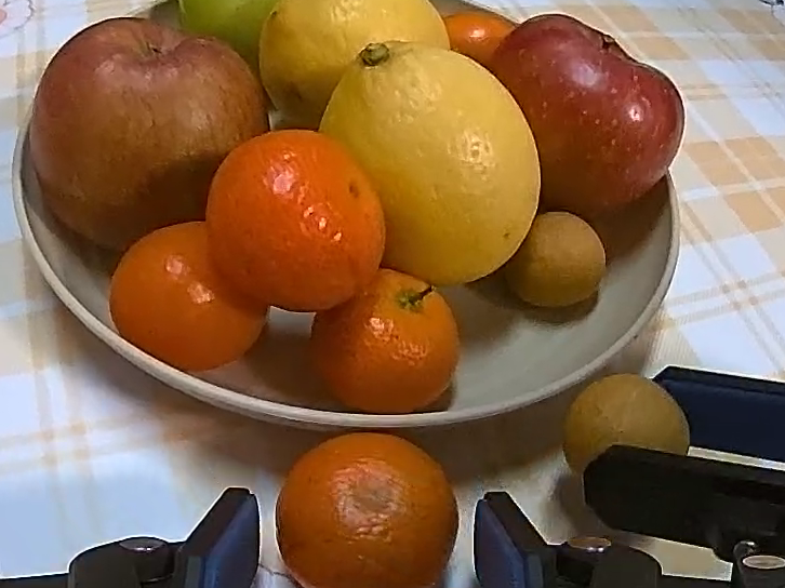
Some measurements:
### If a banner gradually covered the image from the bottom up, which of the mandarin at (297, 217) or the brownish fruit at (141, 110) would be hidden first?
the mandarin

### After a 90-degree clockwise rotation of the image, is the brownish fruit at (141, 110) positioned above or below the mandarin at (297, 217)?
above

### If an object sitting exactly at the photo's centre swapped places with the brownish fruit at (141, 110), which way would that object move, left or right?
left

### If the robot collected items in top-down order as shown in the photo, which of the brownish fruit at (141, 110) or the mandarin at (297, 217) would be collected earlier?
the brownish fruit

